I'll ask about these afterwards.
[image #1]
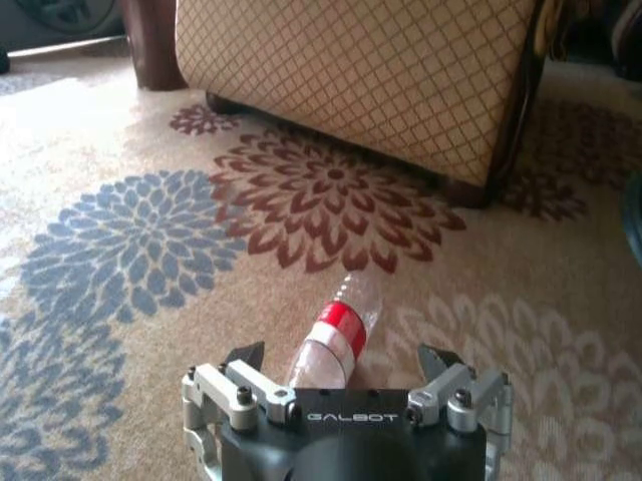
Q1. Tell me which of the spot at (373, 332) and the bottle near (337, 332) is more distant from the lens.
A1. The spot at (373, 332)

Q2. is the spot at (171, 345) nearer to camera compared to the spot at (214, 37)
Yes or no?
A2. Yes

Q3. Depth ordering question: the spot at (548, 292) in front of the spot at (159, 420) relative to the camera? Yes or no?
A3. No

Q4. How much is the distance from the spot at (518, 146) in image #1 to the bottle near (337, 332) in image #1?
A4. 45 centimeters

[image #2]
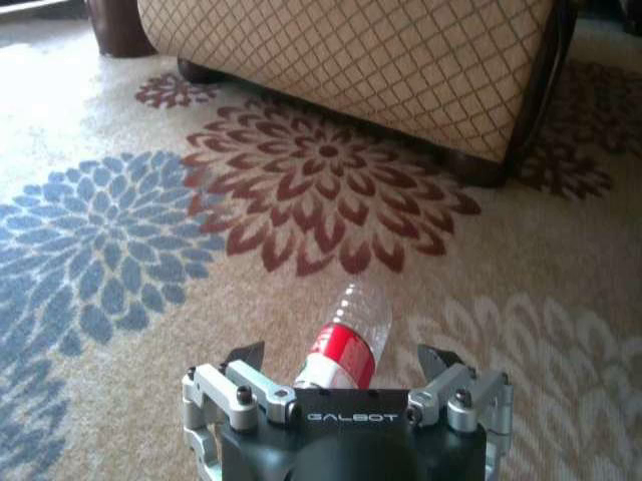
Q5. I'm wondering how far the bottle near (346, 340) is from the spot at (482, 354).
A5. 18 centimeters

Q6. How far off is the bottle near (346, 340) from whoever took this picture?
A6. 31 centimeters

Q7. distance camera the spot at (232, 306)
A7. 41 centimeters

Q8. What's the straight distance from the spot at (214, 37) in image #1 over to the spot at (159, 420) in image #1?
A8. 73 centimeters

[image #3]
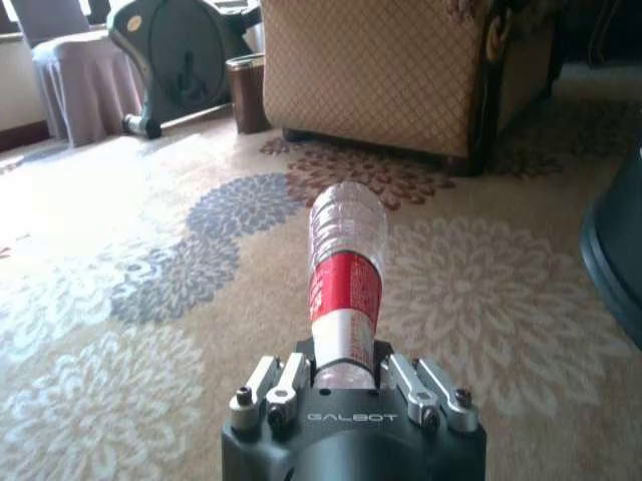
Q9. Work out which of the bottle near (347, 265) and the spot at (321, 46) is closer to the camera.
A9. The bottle near (347, 265)

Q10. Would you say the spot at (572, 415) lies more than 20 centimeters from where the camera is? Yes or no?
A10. Yes

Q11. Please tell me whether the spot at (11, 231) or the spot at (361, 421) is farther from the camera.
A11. The spot at (11, 231)

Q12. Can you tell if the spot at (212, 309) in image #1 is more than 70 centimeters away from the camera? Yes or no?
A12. No

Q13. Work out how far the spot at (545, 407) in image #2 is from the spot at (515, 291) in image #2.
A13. 13 centimeters

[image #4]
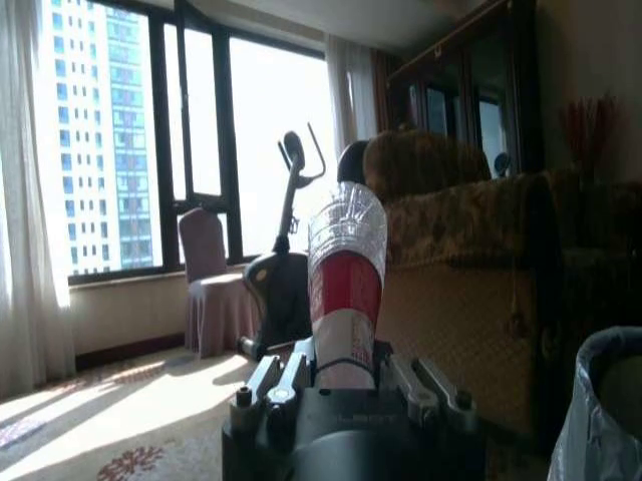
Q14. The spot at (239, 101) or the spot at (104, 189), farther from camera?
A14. The spot at (239, 101)

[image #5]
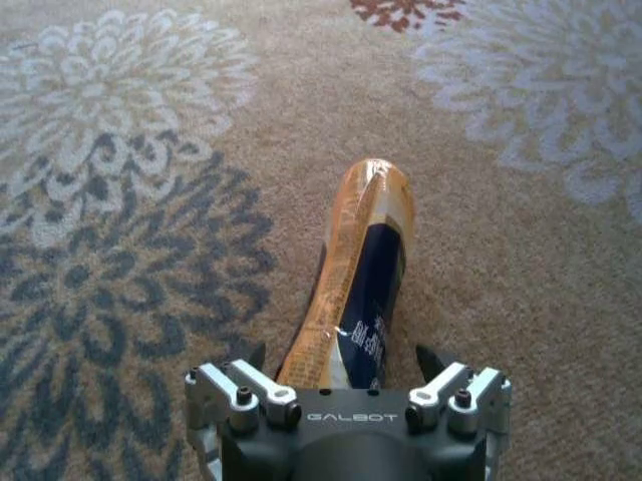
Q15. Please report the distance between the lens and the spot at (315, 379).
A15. 16 centimeters

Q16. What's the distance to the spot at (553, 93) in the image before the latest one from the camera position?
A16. 285 centimeters

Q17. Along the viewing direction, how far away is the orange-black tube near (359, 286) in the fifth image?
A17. 19 centimeters

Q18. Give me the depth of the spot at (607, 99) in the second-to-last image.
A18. 251 centimeters

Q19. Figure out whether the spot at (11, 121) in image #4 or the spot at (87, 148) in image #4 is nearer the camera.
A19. The spot at (11, 121) in image #4

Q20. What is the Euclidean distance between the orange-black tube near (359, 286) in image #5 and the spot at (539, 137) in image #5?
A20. 31 centimeters

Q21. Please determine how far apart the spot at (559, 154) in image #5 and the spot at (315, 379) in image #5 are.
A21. 35 centimeters

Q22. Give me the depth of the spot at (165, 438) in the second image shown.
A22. 31 centimeters

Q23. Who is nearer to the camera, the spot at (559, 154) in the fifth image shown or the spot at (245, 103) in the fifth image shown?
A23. The spot at (559, 154) in the fifth image shown

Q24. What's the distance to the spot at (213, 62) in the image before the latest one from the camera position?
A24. 325 centimeters

